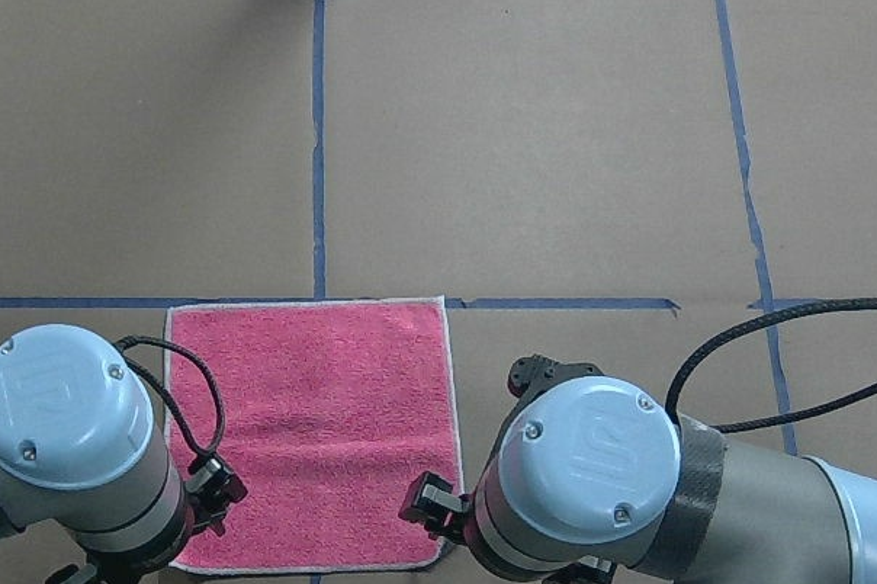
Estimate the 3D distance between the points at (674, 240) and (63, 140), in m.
0.576
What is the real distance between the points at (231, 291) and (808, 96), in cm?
58.8
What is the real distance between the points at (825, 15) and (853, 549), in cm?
76.5
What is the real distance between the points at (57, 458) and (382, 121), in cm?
61.7
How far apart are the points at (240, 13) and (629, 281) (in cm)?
46.8
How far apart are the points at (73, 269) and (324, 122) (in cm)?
27.6
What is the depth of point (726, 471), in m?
0.479
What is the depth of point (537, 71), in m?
0.985
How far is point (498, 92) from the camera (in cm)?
97.9
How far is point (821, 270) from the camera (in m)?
0.914
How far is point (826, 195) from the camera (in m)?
0.939
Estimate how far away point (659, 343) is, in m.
0.894
